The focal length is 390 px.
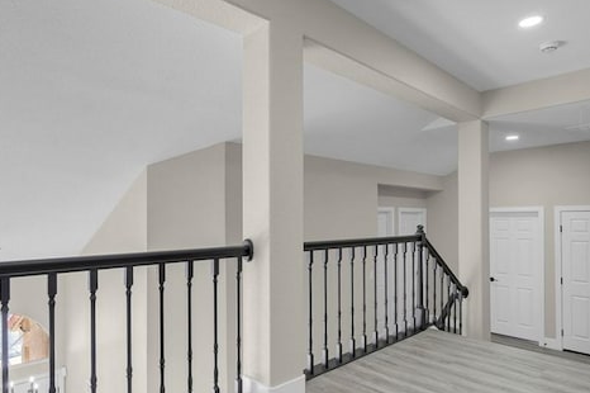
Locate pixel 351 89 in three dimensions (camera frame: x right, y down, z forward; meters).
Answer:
(0.53, -1.01, 3.78)

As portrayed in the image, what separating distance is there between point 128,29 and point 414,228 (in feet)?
20.5

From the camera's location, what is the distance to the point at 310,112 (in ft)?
13.2

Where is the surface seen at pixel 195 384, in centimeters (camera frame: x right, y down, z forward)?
(-111, 211, 429)

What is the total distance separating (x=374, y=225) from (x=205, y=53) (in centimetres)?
403

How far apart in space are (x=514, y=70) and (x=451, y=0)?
4.91 ft

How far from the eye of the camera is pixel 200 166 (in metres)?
4.35

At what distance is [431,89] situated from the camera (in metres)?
3.45

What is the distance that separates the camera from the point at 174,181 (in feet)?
14.4

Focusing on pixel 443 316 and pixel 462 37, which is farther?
pixel 443 316

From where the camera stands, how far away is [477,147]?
4.21 metres

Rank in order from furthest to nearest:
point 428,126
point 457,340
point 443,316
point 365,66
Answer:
point 428,126 > point 443,316 > point 457,340 > point 365,66

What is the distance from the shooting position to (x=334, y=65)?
277 cm

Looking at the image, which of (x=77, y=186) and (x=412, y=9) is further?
(x=77, y=186)

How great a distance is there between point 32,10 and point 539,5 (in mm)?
3064

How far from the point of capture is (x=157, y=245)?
4363mm

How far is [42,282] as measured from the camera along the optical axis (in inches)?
236

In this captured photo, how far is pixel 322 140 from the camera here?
15.6 ft

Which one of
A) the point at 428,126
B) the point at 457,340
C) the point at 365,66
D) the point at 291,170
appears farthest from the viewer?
the point at 428,126

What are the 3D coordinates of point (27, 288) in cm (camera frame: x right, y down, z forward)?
(-399, 137, 577)

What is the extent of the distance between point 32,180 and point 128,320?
2.60m

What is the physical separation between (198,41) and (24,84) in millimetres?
1203
